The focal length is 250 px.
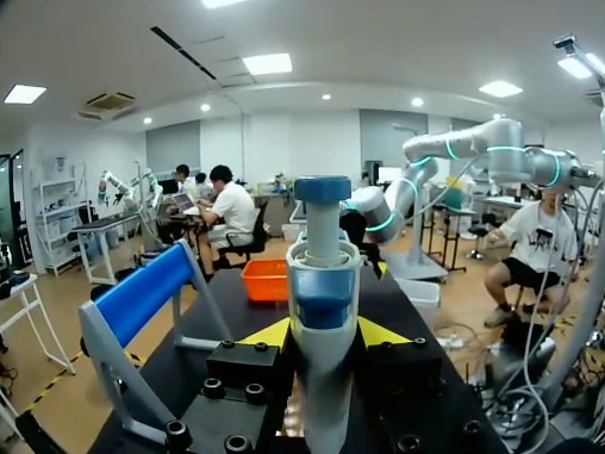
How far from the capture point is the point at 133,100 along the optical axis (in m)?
3.179

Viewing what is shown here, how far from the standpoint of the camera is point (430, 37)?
1.909 m

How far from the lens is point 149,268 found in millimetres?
349

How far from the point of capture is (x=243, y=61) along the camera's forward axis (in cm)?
264.8

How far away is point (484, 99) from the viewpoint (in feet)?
11.491

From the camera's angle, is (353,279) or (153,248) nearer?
(353,279)

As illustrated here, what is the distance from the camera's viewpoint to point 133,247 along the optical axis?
152.73 inches

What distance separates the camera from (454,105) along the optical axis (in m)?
4.098

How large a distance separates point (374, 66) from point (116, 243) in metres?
5.537

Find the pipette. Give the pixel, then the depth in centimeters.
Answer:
[322, 322], 8.1 centimeters

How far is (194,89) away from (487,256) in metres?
5.238

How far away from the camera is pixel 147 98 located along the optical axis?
3.290 meters

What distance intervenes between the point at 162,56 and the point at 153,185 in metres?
1.714

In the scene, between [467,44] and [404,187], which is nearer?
[404,187]

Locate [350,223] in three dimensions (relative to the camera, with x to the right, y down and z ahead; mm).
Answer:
(104, -8, 542)

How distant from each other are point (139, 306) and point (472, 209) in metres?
4.665

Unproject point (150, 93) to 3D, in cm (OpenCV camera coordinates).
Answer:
(-250.0, -212.5, 312.9)

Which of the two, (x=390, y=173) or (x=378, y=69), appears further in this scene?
(x=390, y=173)
